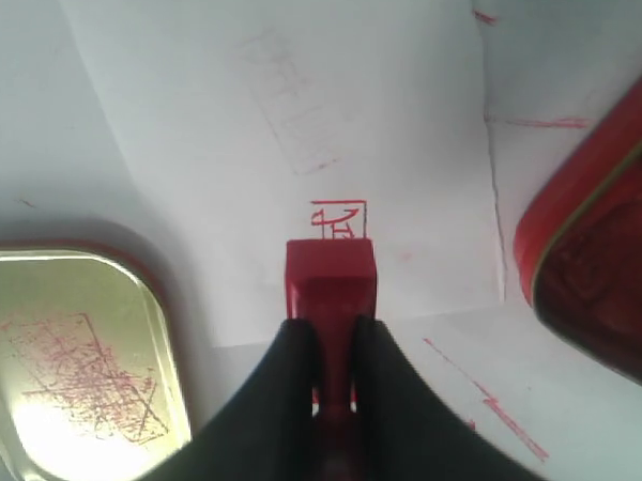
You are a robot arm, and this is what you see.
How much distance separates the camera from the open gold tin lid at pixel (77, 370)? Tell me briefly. 19.3cm from the camera.
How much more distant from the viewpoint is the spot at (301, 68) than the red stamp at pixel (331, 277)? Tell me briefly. The gap is 2.4cm.
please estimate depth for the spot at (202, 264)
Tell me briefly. The camera is 17.0cm from the spot at (202, 264).
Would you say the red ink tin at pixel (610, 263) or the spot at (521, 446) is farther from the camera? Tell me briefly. My answer is the spot at (521, 446).
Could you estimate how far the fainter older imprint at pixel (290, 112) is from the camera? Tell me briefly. Approximately 14.5cm.
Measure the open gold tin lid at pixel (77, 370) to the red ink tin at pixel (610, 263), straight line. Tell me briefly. I get 17.9cm.
